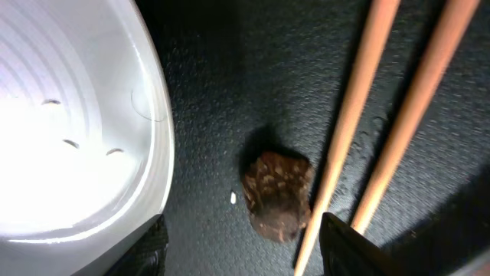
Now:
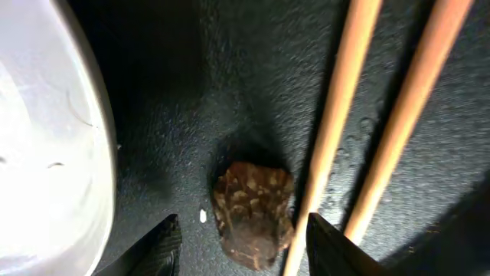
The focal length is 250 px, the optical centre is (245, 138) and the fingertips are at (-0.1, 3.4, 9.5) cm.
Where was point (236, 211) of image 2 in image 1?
[266, 192]
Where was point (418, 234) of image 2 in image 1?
[420, 221]
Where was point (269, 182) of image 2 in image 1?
[293, 169]
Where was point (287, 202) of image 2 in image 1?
[307, 186]
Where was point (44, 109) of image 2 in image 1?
[112, 106]
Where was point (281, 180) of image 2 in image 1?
[302, 168]
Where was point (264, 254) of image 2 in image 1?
[288, 228]
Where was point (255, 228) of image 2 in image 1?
[282, 206]
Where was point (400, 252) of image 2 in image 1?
[404, 236]
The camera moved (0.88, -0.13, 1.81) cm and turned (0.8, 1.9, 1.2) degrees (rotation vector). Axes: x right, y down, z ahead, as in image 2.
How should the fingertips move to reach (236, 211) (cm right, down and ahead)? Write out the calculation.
Same point in image 1: (266, 192)
Lens distortion: small
Corrected for the turn = (266, 192) rotated by (-0.8, -1.9, -1.2) degrees = (259, 195)
Disparity in x = 259 - 236 = 23 px
Pixels from centre = 259 - 245 = 14 px
Depth = (focal length * move right - pixels from centre * move ahead) / disparity = (250 * 0.88 - 14 * 1.81) / 23 = (220 - 25.34) / 23 = 194.66 / 23 = 8.5 cm
Right of the camera = (x - centre x) * depth / focal length = (236 - 245) * 8.5 / 250 = -0.3 cm
Down from the camera = (y - centre y) * depth / focal length = (211 - 138) * 8.5 / 250 = 2.5 cm
From the fingertips = (right, down, depth) - fingertips = (-0.3, 2.5, 8.5) - (-0.1, 3.4, 9.5) = (-0.2, -0.9, -1.0) cm
Between the fingers? maybe
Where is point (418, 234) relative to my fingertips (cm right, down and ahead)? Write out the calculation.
Same point in image 1: (420, 221)
Lens distortion: small
Corrected for the turn = (420, 221) rotated by (-0.8, -1.9, -1.2) degrees = (410, 219)
Disparity in y = 219 - 234 = -15 px
Pixels from centre = 219 - 138 = 81 px
Depth = (focal length * move down - pixels from centre * move ahead) / disparity = (250 * (-0.13) - 81 * 1.81) / (-15) = (-32.5 - 146.61) / (-15) = -179.11 / (-15) = 11.9 cm
Right of the camera = (x - centre x) * depth / focal length = (418 - 245) * 11.9 / 250 = 8.2 cm
Down from the camera = (y - centre y) * depth / focal length = (234 - 138) * 11.9 / 250 = 4.6 cm
From the fingertips = (right, down, depth) - fingertips = (8.2, 4.6, 11.9) - (-0.1, 3.4, 9.5) = (8.3, 1.2, 2.4) cm
Between the fingers? no
